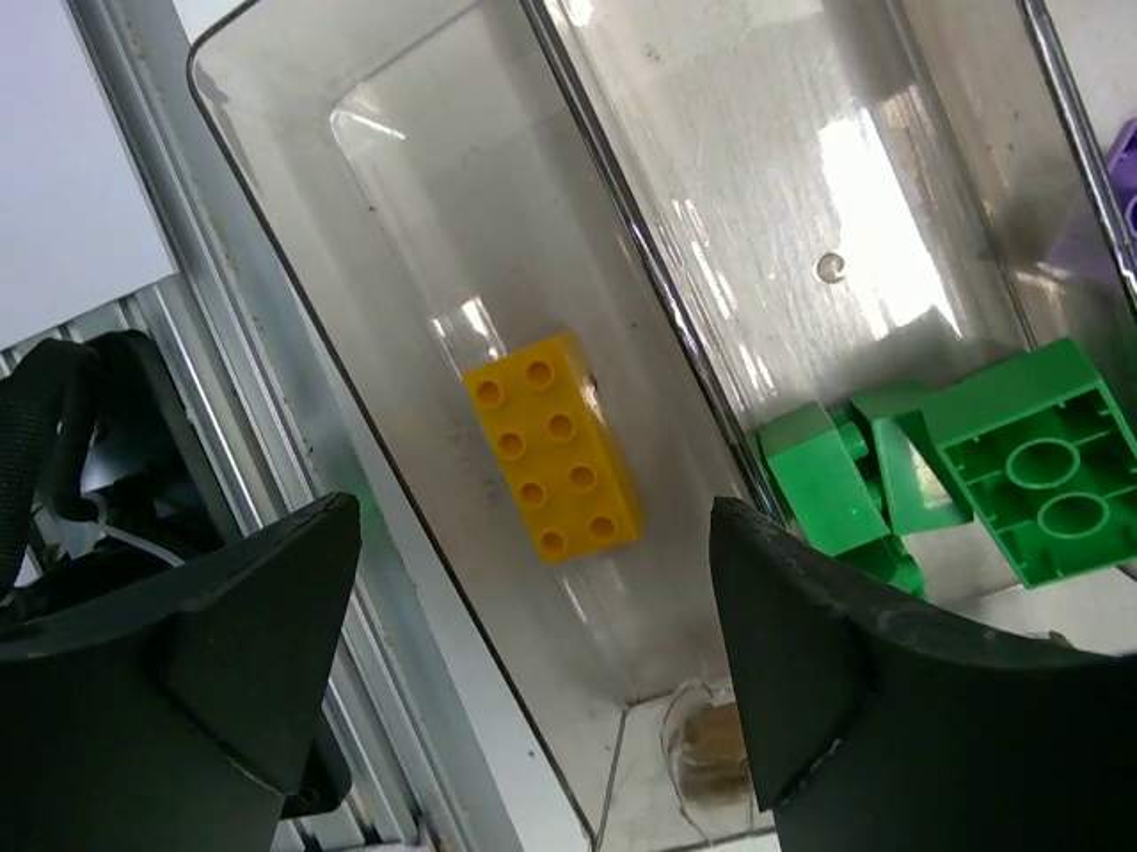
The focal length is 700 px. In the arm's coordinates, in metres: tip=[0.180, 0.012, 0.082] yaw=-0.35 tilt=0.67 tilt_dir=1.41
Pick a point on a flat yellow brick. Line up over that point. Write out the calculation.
Flat yellow brick: at (553, 448)
Where the gripper would land: (565, 450)
Error right in the picture ≈ -0.003 m
Error up in the picture ≈ 0.000 m
Picture right, in the arm's axes = (cos(yaw), sin(yaw)) = (cos(-0.35), sin(-0.35)) = (0.939, -0.343)
Picture up, in the arm's axes = (-sin(yaw), cos(yaw)) = (0.343, 0.939)
Move = error right · picture right + error up · picture up = -0.003 · (0.939, -0.343) + 0.000 · (0.343, 0.939) = (-0.003, 0.001) m
New position = tip + move = (0.180, 0.012) + (-0.003, 0.001) = (0.177, 0.013) m
Length of the move = √((-0.003)² + 0.001²) = 0.003 m
Lined up to begin with (within 0.02 m)? 0.003 < 0.02, so yes
